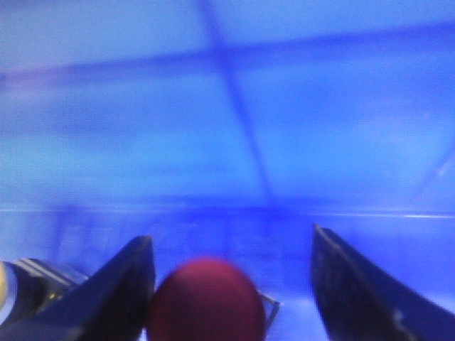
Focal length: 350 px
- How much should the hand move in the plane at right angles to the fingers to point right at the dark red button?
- Left: 8 mm, down: 0 mm.
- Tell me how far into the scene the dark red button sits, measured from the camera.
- Approx. 100 mm.
